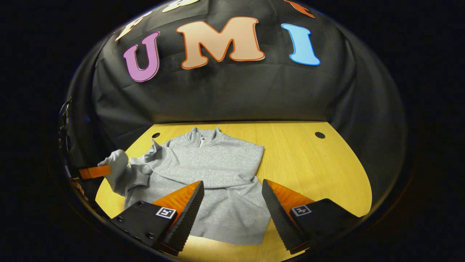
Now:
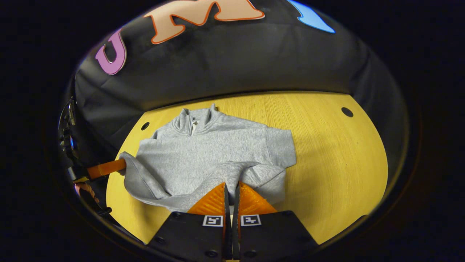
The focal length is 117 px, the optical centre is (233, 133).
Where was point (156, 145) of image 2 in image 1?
[168, 151]
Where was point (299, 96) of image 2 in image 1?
[282, 124]
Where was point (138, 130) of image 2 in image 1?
[148, 137]
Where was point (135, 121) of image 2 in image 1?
[144, 130]
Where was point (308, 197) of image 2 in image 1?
hidden
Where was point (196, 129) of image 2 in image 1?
[204, 142]
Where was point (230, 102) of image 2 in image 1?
[230, 127]
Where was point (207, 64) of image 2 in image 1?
[217, 96]
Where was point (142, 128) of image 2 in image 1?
[153, 137]
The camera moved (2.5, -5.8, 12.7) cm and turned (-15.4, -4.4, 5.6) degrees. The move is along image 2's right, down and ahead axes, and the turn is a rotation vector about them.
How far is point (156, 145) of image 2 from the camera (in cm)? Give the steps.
In image 1: (168, 151)
Lens distortion: too large to triangulate
Depth ≈ 29.3 cm
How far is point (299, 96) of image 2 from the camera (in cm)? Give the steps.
In image 1: (282, 124)
Lens distortion: too large to triangulate
Depth ≈ 36.0 cm
